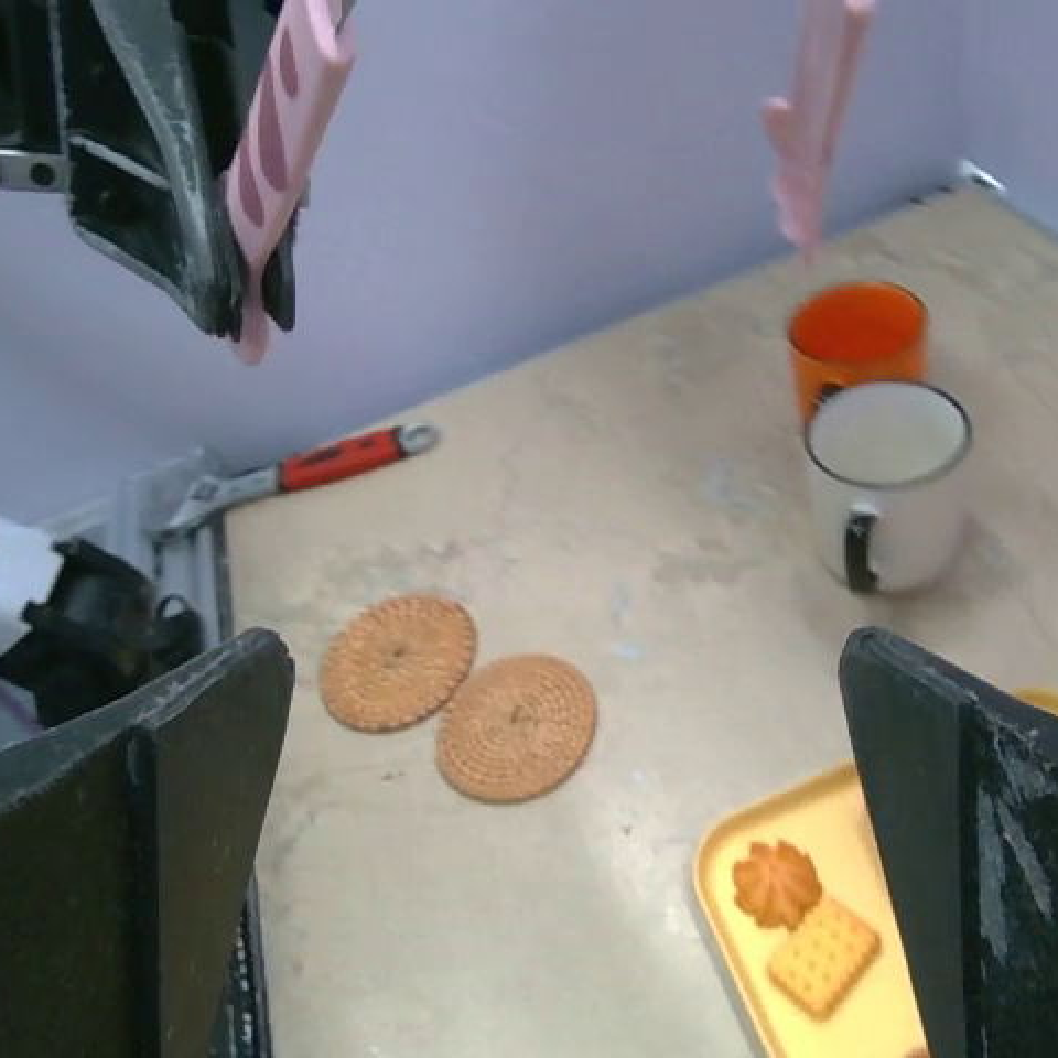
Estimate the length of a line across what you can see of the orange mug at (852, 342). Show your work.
Real size: about 9.2 cm
Opposite edges: (791, 365), (926, 316)
Apparent size = sqrt((926 - 791)^2 + (365 - 316)^2) = 144 px
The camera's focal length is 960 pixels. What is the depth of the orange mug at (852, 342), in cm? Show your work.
Depth = focal length * real size / apparent size = 960 * 9.2 / 144 = 61.3 cm
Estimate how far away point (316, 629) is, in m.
0.669
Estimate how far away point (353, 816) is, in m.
0.560
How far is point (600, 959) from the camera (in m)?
0.471
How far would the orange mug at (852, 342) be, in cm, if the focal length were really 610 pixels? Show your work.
Depth = focal length * real size / apparent size = 610 * 9.2 / 144 = 39.0 cm
